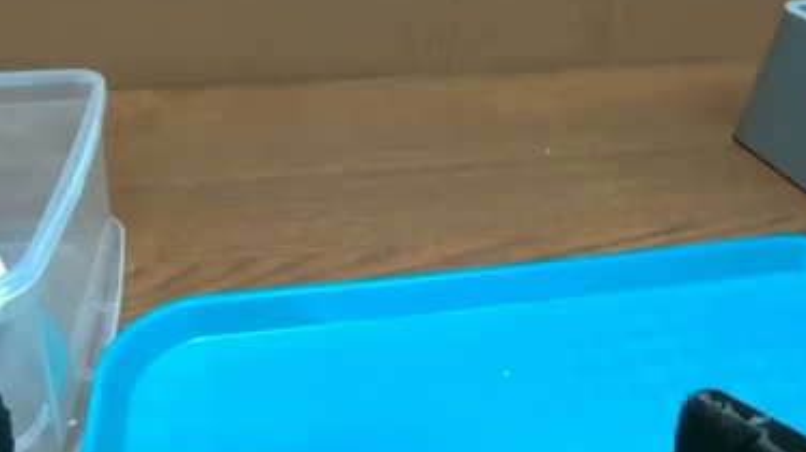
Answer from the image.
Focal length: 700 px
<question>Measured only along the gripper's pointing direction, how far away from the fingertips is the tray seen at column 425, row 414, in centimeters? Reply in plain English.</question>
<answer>15 cm forward.</answer>
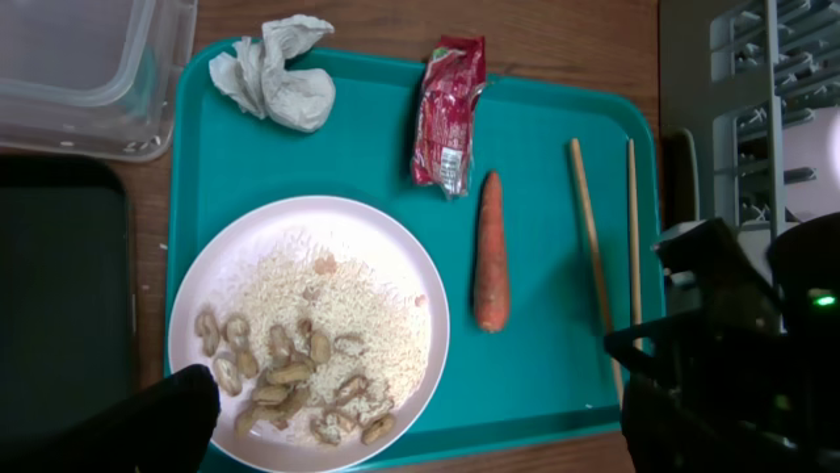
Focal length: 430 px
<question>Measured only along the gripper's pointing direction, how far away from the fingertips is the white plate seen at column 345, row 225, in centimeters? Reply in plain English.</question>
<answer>21 cm forward.</answer>
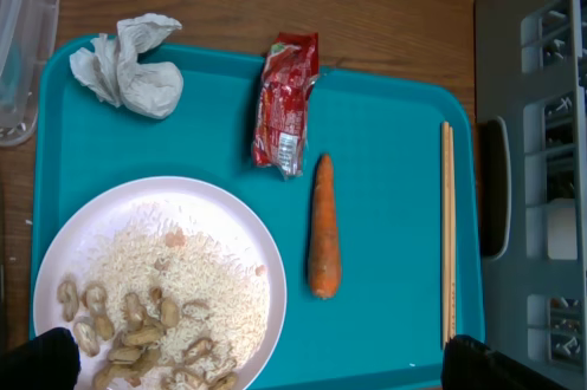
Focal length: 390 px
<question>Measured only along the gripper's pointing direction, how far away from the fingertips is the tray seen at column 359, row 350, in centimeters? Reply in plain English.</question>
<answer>20 cm forward.</answer>
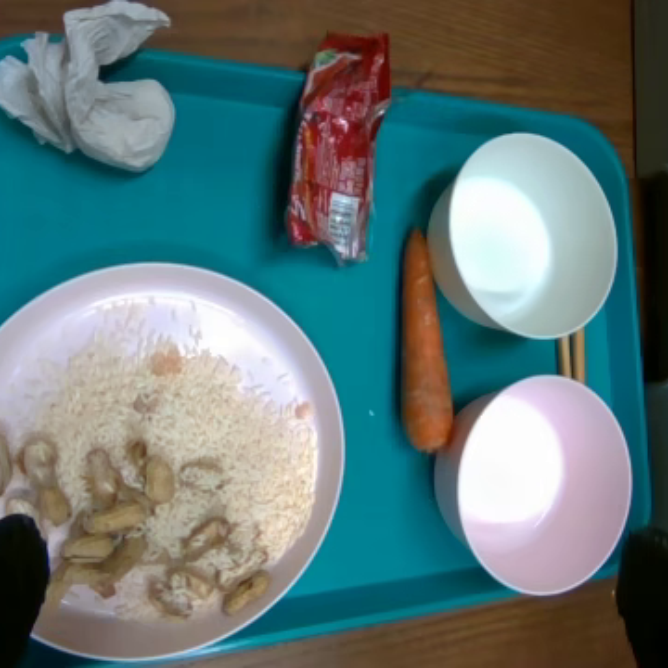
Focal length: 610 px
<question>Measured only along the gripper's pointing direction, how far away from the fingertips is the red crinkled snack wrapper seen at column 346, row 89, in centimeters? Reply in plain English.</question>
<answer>29 cm forward.</answer>
